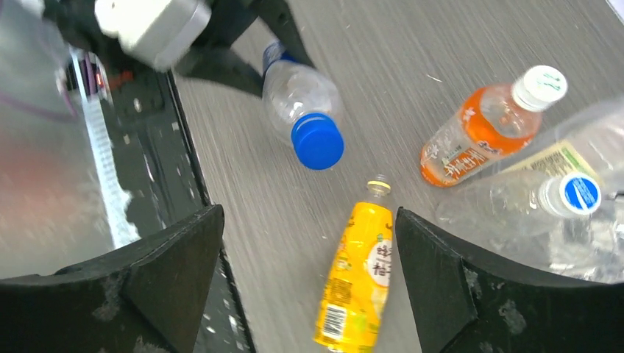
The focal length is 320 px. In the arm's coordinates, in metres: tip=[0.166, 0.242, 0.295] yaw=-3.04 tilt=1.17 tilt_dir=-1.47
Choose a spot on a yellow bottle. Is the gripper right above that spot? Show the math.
Yellow bottle: pixel (357, 282)
Going straight down, the gripper lands at: (308, 250)
Gap right in the image ≈ 0.055 m
Gap up in the image ≈ -0.039 m
Image right, in the arm's axes = (cos(yaw), sin(yaw)) = (cos(-3.04), sin(-3.04)) = (-0.995, -0.101)
Image up, in the arm's axes = (-sin(yaw), cos(yaw)) = (0.101, -0.995)
Move = gap right × image right + gap up × image up = 0.055 × (-0.995, -0.101) + (-0.039) × (0.101, -0.995) = (-0.059, 0.033) m
New position = tip + move = (0.166, 0.242) + (-0.059, 0.033) = (0.107, 0.275) m
Length of the move = √((-0.059)² + 0.033²) = 0.068 m
Lined up (within 0.02 m)? 0.068 ≥ 0.02, so no
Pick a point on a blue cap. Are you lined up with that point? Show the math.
Blue cap: pixel (316, 140)
Going straight down, the gripper lands at: (308, 250)
Gap right in the image ≈ 0.005 m
Gap up in the image ≈ 0.048 m
Image right, in the arm's axes = (cos(yaw), sin(yaw)) = (cos(-3.04), sin(-3.04)) = (-0.995, -0.101)
Image up, in the arm's axes = (-sin(yaw), cos(yaw)) = (0.101, -0.995)
Move = gap right × image right + gap up × image up = 0.005 × (-0.995, -0.101) + 0.048 × (0.101, -0.995) = (0.000, -0.048) m
New position = tip + move = (0.166, 0.242) + (0.000, -0.048) = (0.166, 0.194) m
Length of the move = √(0.000² + (-0.048)²) = 0.048 m
Lined up (within 0.02 m)? 0.048 ≥ 0.02, so no
